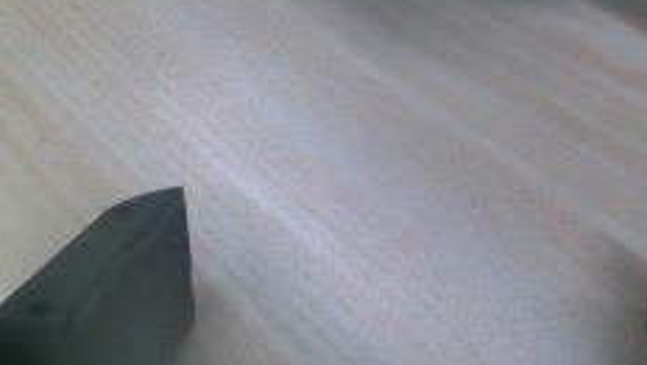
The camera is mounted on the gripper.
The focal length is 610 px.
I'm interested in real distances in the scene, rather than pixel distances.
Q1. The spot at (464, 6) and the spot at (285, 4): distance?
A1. 41mm

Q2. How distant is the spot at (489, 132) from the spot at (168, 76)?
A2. 68mm

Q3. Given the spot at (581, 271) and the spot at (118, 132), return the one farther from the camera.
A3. the spot at (118, 132)

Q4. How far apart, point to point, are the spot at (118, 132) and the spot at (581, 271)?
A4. 93mm

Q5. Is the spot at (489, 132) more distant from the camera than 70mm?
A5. yes

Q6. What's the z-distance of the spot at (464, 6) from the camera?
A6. 135mm

